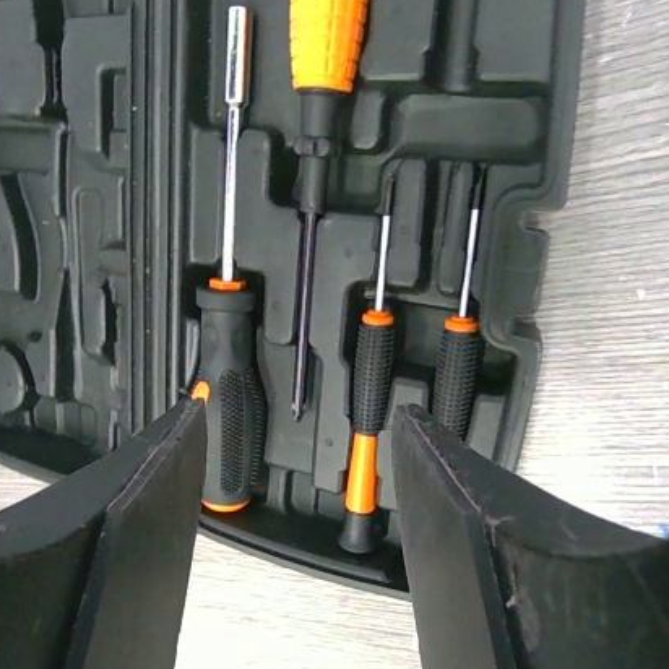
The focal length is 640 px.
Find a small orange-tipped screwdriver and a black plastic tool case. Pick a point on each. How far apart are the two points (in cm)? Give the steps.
Small orange-tipped screwdriver: pixel (374, 354), depth ≈ 22.7 cm
Black plastic tool case: pixel (60, 82), depth ≈ 27.4 cm
Offset in the image plane ≈ 17.5 cm
Depth offset = 27.4 - 22.7 = 4.7 cm
Straight-line distance = √(offset in the image plane² + depth offset²) = √(17.5² + 4.7²) = 18.1 cm
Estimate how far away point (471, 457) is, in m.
0.105
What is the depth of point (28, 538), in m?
0.070
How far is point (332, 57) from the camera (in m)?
0.211
